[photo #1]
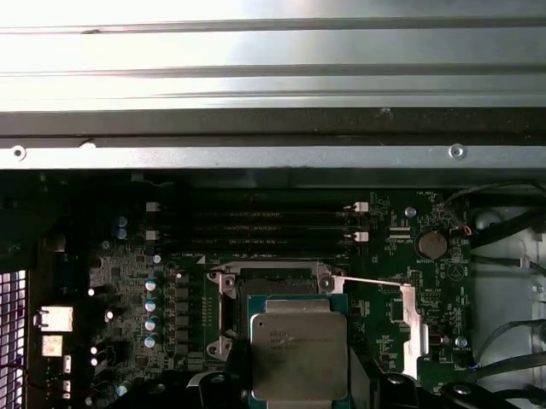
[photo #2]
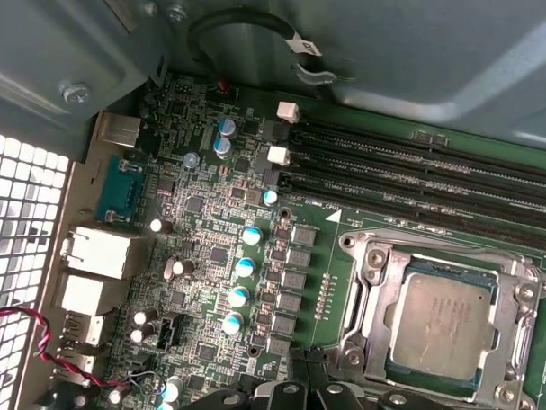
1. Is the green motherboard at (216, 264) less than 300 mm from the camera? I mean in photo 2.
yep
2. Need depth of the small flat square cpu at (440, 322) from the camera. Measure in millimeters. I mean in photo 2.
156 mm
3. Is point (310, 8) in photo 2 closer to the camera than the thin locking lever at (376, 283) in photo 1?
yep
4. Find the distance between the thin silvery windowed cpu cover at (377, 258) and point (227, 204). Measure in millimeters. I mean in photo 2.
74 mm
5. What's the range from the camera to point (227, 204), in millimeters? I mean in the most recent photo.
171 mm
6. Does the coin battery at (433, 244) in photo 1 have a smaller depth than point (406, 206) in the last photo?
nope
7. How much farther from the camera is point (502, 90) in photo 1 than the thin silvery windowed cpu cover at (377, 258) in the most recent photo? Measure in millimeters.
116 mm
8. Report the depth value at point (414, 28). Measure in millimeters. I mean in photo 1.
282 mm
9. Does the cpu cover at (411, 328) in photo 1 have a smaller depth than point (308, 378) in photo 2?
nope
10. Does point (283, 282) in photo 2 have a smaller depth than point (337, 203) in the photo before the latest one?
yep
